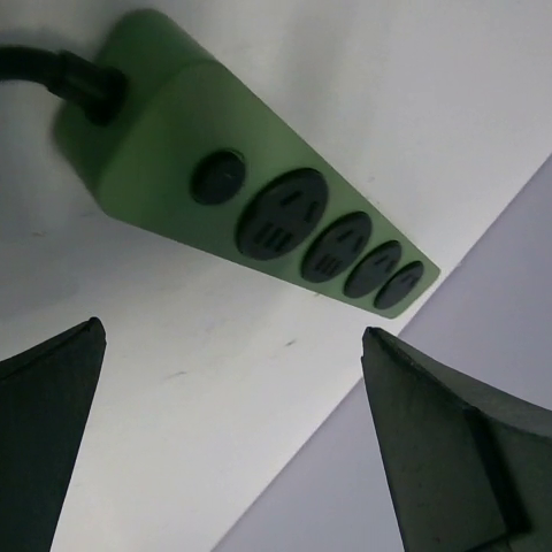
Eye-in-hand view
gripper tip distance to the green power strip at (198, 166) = 58 mm
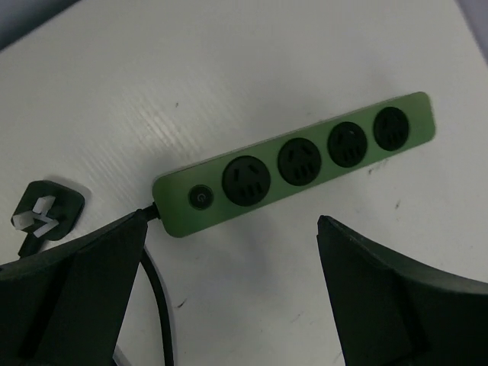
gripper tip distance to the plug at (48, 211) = 137 mm
